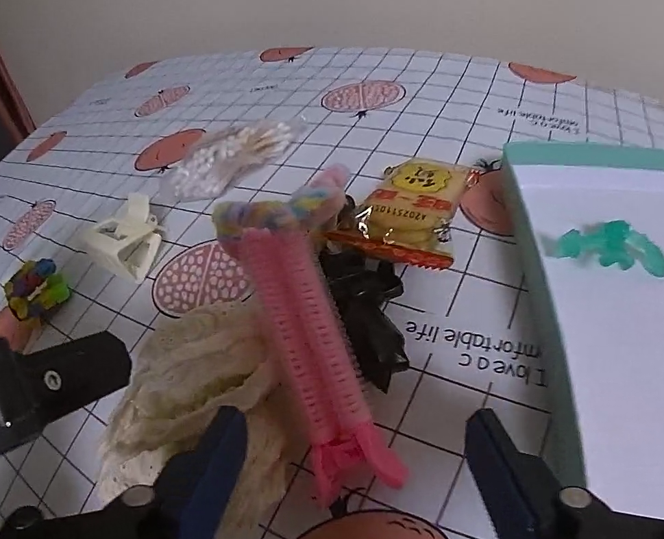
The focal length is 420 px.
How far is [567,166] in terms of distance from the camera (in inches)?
8.66

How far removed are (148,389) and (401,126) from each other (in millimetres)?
252

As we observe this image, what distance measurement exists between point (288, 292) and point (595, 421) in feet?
0.433

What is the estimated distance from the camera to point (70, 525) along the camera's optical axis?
61mm

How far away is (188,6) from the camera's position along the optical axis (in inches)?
21.59

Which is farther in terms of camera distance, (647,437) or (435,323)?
(435,323)

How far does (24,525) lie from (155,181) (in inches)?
11.87

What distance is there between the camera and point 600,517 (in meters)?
0.057

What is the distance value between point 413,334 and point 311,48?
40.1cm

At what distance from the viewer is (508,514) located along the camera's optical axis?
72 millimetres

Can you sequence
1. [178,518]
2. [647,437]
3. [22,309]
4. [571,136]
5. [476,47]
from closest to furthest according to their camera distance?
1. [178,518]
2. [647,437]
3. [22,309]
4. [571,136]
5. [476,47]

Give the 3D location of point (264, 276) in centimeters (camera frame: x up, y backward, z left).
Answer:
(-0.2, -15.0, 2.4)

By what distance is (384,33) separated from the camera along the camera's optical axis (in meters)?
0.444

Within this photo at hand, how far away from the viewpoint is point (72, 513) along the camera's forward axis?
0.150 meters

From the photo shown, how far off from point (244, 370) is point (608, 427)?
14.6cm

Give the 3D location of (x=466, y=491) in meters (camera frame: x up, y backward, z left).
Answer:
(-0.082, -0.136, -0.050)

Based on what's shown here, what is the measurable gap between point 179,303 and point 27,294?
0.113 meters

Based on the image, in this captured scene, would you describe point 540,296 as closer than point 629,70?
Yes

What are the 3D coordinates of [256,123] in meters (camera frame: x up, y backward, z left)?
(0.103, -0.283, 0.053)

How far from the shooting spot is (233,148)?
0.262 m

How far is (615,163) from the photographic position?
0.211 m

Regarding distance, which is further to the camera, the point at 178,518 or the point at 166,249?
the point at 166,249

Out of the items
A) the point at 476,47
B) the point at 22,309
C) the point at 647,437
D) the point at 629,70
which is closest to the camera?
the point at 647,437
